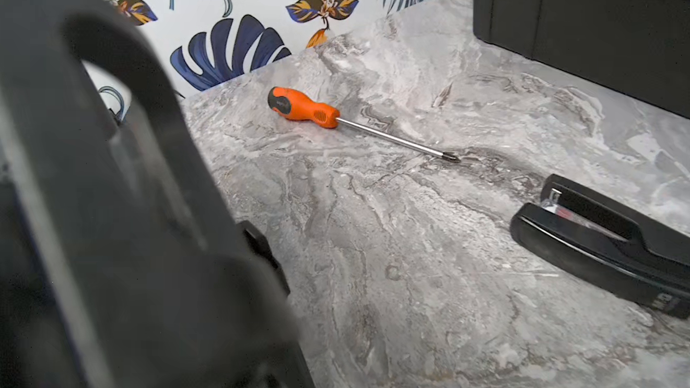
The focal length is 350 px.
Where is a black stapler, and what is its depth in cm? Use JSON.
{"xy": [604, 242], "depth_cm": 21.5}
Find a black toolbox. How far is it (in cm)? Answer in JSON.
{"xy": [683, 14], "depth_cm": 26.7}
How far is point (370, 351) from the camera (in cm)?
23.1
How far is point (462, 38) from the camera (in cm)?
50.4
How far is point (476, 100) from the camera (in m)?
0.396
